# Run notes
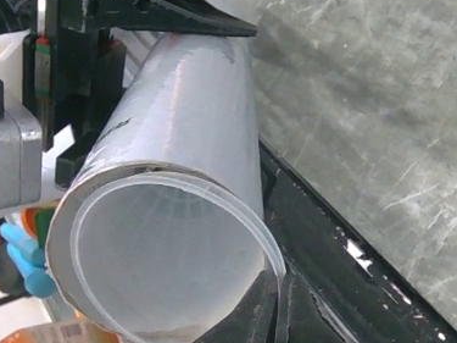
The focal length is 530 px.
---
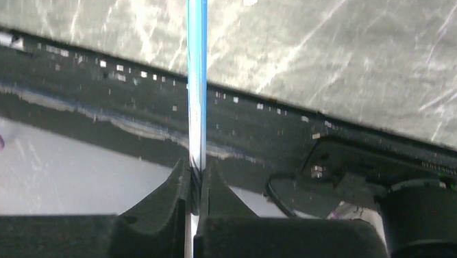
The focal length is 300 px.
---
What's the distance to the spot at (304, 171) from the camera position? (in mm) 280 millimeters.
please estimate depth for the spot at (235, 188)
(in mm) 325 millimeters.
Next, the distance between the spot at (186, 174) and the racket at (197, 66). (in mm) 42 millimeters.
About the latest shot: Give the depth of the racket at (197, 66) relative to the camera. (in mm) 104 millimeters.
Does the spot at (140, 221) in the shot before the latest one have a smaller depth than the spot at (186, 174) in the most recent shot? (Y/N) N.
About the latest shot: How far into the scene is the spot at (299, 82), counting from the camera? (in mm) 228 millimeters.
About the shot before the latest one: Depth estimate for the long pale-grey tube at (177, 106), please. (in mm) 187 millimeters.
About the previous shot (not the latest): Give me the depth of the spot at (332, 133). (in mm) 452 millimeters.
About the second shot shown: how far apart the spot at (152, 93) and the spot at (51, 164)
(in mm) 221 millimeters.
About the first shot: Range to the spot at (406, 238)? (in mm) 388 millimeters.
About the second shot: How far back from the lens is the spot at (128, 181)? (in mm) 367 millimeters.
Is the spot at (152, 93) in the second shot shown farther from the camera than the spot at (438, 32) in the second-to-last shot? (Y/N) N.
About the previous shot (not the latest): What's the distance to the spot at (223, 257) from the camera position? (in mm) 159 millimeters.
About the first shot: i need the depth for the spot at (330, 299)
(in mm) 448 millimeters.
